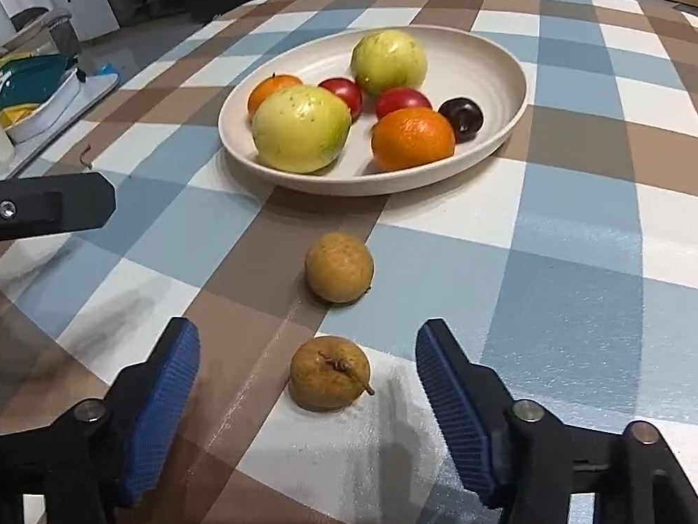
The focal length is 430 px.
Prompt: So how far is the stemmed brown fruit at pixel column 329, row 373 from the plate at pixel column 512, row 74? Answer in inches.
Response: 8.5 inches

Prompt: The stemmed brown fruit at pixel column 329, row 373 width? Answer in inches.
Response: 1.1 inches

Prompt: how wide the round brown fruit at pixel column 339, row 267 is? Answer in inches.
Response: 1.1 inches

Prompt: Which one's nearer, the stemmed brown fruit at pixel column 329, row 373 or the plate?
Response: the stemmed brown fruit

